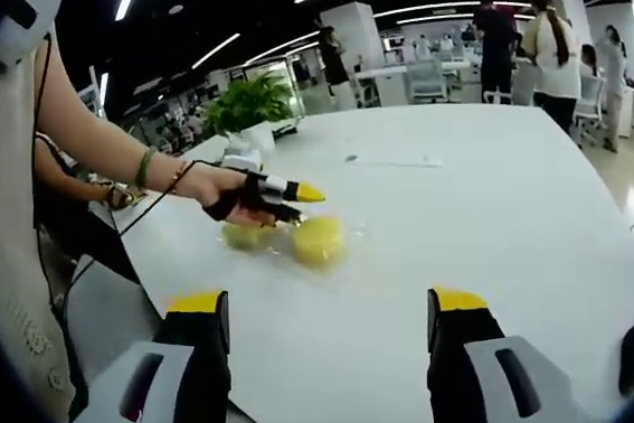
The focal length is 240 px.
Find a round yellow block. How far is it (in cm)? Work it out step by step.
Location: (318, 238)
Edge pixels: (293, 242), (342, 242)
Size in pixels = 342 − 293 = 49 px
Physical size ≈ 7.7 cm
Depth = focal length × physical size ÷ size in pixels = 240 × 7.7 ÷ 49 = 37.7 cm
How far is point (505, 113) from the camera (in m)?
0.688
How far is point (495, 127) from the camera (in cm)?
60.5
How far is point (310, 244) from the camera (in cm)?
34.4
